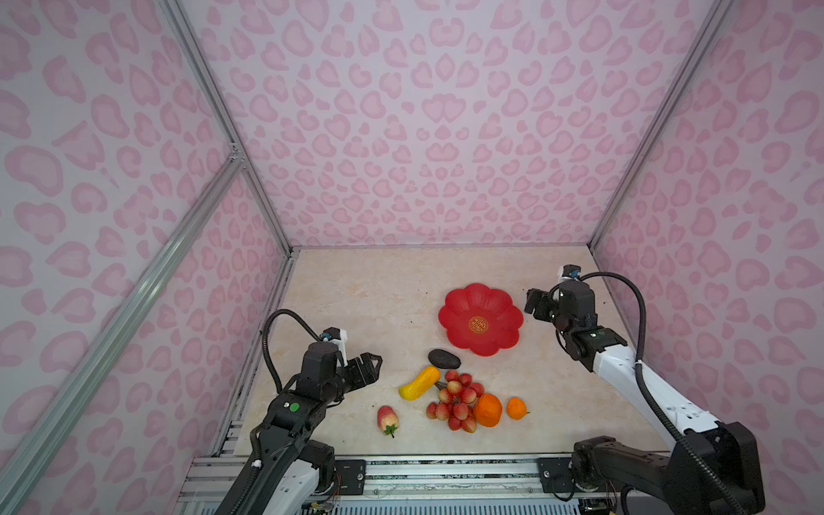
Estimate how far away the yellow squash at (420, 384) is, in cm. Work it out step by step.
Opposite edges: (402, 398), (439, 369)
True size ≈ 12.3 cm
Size in pixels = √((439 - 402)² + (398 - 369)²) = 47 px
Focal length ≈ 320 px
Depth = focal length × true size / size in pixels = 320 × 12.3 / 47 = 83.7 cm
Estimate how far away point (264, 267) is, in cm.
112.8
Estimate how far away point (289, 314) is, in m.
0.655
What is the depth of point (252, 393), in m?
0.890
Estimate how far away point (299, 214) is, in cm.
115.4
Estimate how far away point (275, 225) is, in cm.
116.1
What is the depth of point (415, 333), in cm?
99.4
